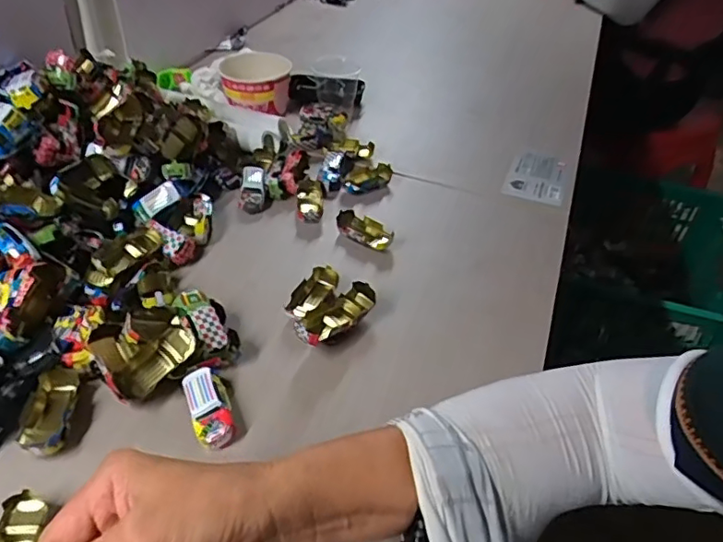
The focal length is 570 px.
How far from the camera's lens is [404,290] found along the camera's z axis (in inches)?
20.78

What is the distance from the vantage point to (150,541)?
0.834ft

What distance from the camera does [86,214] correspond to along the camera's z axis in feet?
1.729

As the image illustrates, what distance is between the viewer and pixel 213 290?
0.526 meters

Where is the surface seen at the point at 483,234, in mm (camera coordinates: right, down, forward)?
(127, -38, 591)

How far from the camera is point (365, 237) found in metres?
0.575

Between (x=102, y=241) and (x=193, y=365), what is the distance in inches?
6.70

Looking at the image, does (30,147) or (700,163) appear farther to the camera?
(700,163)

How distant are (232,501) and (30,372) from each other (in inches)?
9.20

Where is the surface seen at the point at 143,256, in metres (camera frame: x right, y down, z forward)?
(-0.200, -0.013, 0.520)

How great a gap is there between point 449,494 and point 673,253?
105.9 cm

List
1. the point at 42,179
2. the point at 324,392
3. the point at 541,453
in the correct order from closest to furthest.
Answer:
the point at 541,453 → the point at 324,392 → the point at 42,179

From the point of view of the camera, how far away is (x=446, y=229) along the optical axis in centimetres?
59.5

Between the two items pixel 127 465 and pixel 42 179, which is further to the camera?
pixel 42 179

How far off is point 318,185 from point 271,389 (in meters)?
0.267

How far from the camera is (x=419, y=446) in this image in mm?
317

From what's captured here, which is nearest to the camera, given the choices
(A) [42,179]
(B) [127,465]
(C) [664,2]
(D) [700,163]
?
(B) [127,465]

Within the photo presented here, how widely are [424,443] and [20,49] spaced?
60.9cm

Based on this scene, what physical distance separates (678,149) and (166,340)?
3.746ft

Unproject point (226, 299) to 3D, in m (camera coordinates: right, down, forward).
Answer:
(-0.124, 0.026, 0.520)

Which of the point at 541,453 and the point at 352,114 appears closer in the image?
the point at 541,453

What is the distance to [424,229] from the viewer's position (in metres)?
0.591

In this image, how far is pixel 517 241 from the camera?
0.587m
